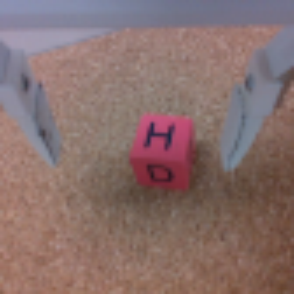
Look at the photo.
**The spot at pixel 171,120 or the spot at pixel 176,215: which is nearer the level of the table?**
The spot at pixel 176,215

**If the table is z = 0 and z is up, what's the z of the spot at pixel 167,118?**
Approximately 0.035 m

